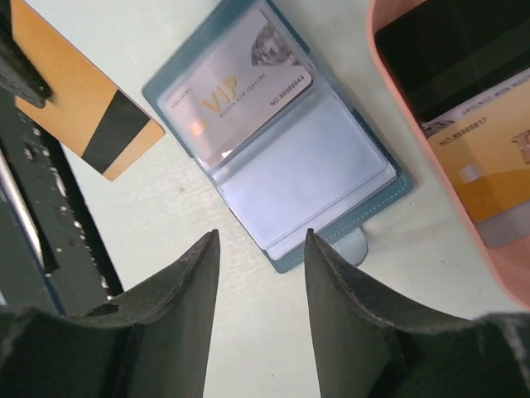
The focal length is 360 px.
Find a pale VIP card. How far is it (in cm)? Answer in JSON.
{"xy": [248, 79], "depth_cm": 21.4}
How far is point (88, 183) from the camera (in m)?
0.281
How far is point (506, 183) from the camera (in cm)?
18.7
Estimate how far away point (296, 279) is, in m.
0.245
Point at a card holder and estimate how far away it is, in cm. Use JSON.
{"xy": [304, 173], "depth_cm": 21.9}
